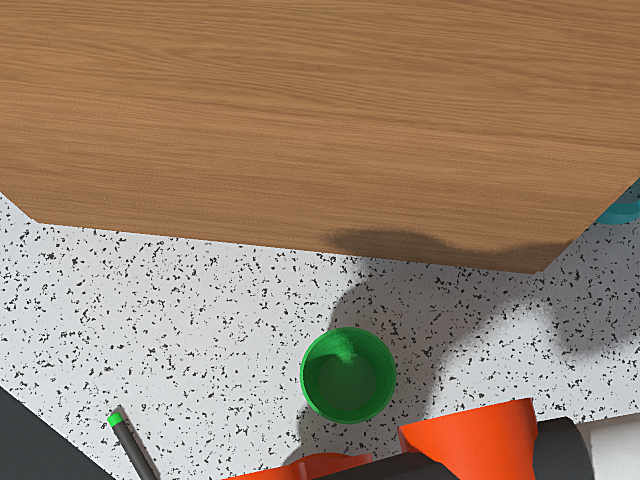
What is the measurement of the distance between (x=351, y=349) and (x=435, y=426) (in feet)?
1.149

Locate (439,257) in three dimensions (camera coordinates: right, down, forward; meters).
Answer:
(0.113, 0.016, 1.230)

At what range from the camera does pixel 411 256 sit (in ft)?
4.069

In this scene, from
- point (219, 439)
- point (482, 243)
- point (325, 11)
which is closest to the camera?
point (325, 11)

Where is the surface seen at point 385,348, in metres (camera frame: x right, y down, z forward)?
(0.059, 0.098, 1.177)

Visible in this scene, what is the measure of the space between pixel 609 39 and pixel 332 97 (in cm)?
17.5

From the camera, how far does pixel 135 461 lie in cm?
122.3

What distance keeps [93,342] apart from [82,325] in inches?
0.78

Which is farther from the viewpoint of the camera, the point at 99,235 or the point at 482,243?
the point at 99,235

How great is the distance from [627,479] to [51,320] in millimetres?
600

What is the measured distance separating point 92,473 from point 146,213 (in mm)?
833

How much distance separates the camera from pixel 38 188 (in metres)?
1.109

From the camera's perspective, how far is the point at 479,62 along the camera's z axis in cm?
80.5

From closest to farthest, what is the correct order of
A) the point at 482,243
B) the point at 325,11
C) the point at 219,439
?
the point at 325,11
the point at 482,243
the point at 219,439

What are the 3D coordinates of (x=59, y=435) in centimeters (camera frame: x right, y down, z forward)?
(-38.0, 28.6, 190.7)

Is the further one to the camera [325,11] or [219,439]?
[219,439]

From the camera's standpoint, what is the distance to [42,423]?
1.911 meters

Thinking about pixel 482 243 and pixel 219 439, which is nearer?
pixel 482 243

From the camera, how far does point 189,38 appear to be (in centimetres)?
80.9

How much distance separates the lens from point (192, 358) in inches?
49.36

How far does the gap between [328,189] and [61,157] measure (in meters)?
0.203

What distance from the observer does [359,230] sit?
114.1 centimetres

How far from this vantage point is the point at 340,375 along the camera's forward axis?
124.6 cm
